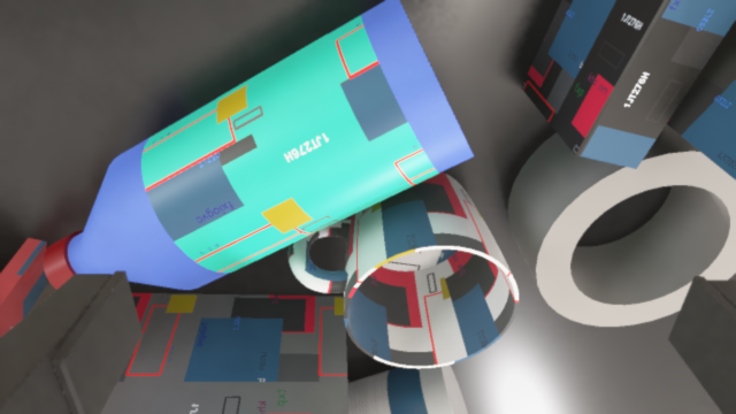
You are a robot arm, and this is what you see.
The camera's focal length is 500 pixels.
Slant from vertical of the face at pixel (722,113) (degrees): 0
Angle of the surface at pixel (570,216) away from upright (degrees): 90
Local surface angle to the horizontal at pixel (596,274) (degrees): 90
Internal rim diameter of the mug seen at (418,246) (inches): 3.0
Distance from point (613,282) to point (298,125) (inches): 8.0
